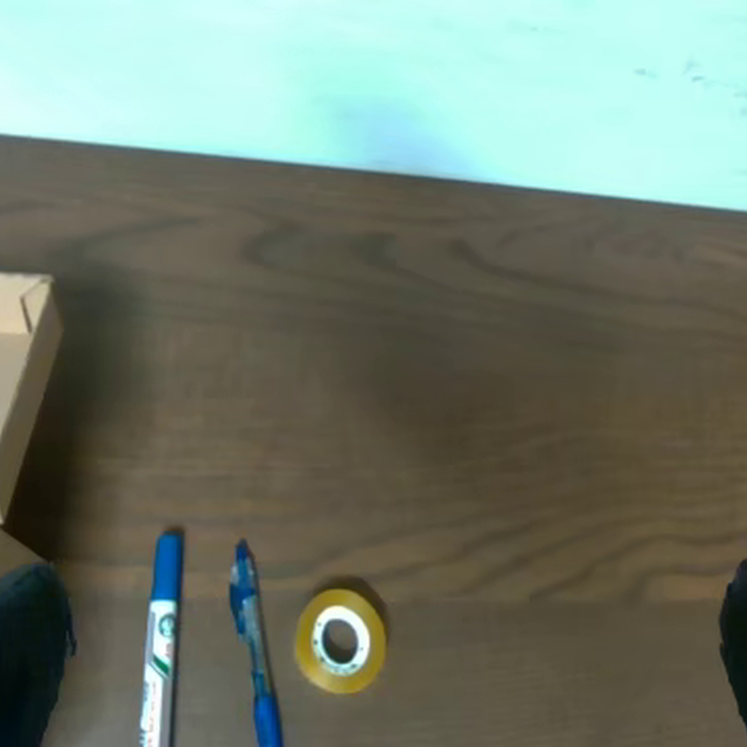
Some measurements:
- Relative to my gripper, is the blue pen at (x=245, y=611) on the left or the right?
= left
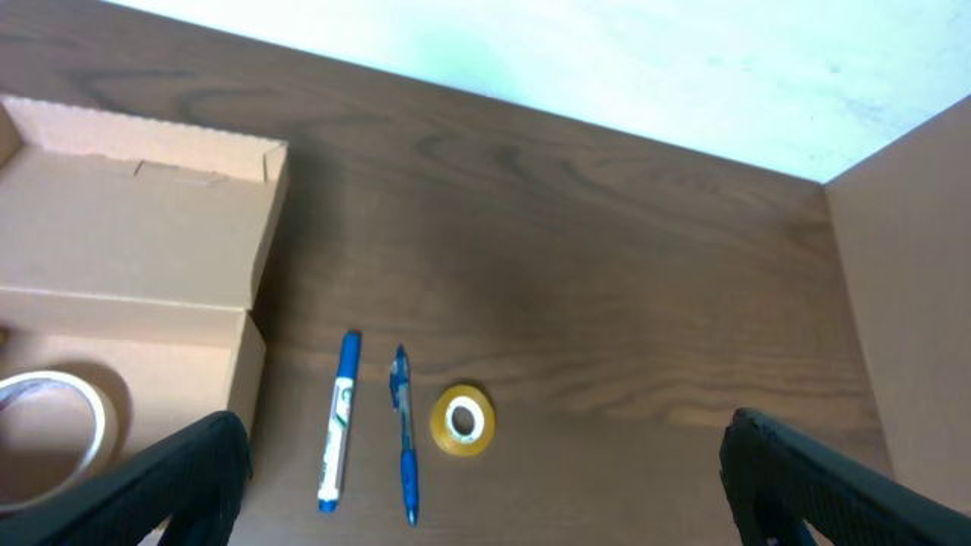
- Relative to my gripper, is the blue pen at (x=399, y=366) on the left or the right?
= left
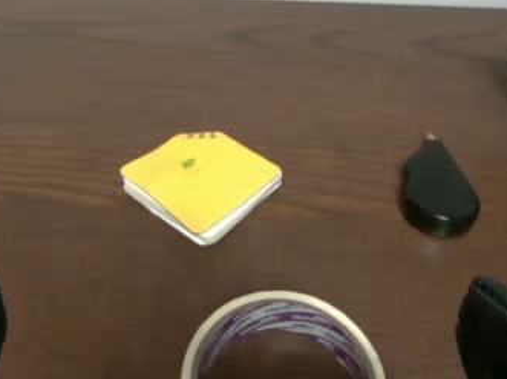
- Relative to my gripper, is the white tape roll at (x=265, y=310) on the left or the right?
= right
